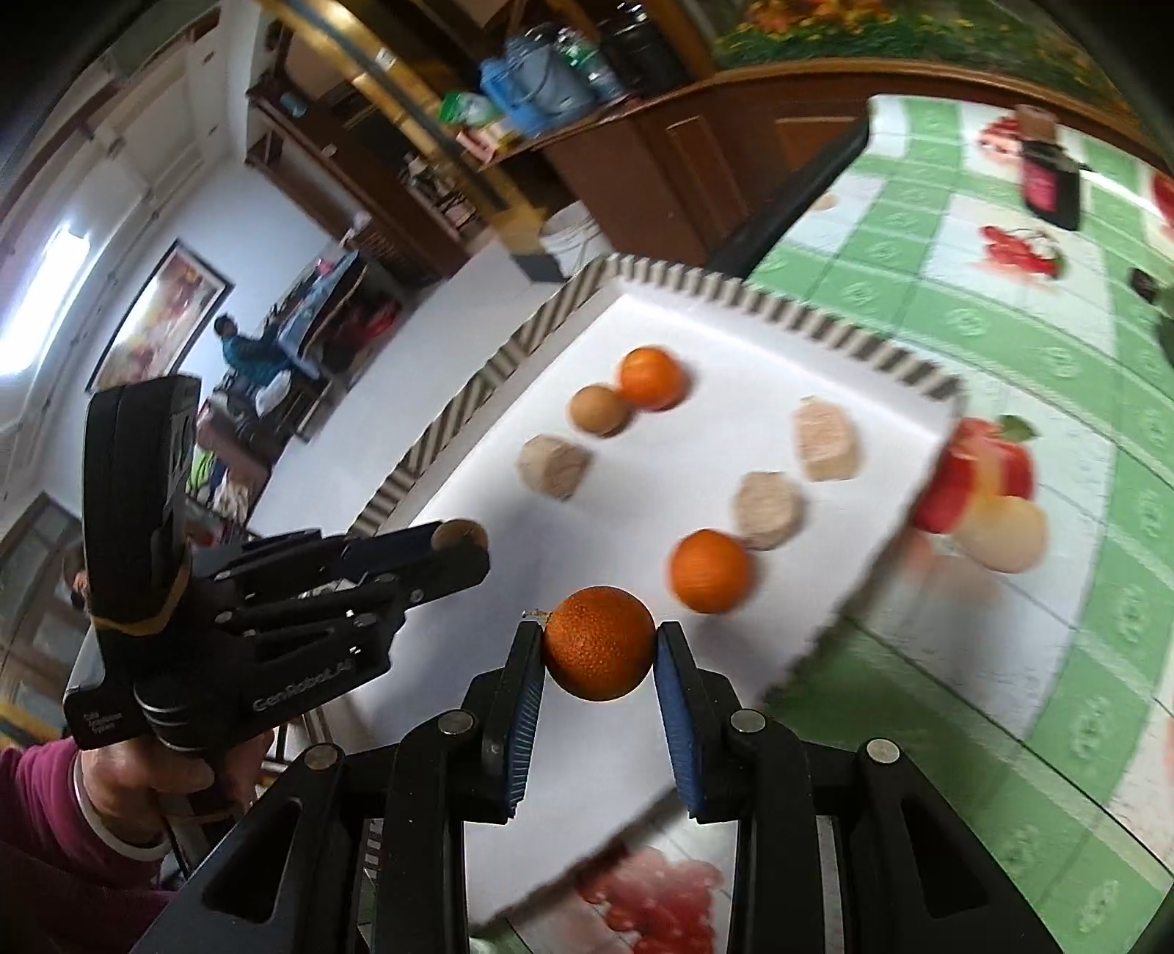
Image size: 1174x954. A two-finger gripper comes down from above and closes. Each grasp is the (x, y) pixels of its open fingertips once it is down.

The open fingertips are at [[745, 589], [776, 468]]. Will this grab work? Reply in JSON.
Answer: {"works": false, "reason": "finger_hits_object"}

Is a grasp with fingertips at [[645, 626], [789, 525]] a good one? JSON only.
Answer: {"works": false, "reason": "finger_hits_object"}

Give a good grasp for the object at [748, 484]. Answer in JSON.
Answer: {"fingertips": [[690, 520], [790, 581]]}

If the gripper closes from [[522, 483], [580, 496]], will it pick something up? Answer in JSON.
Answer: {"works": true}

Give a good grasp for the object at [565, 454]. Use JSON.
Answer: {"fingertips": [[502, 492], [623, 449]]}

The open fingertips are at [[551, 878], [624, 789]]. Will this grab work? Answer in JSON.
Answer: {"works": false, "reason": "slips"}

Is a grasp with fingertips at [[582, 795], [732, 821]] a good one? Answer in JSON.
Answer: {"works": true}

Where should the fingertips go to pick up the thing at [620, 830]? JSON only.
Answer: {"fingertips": [[632, 787], [677, 833]]}

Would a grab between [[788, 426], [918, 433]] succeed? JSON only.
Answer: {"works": false, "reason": "blocked"}

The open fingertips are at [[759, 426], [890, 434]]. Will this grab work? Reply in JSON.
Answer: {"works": true}

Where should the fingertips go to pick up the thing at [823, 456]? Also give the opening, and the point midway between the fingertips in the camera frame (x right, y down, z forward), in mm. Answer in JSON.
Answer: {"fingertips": [[771, 445], [878, 443]], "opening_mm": 47, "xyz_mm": [98, -33, 170]}

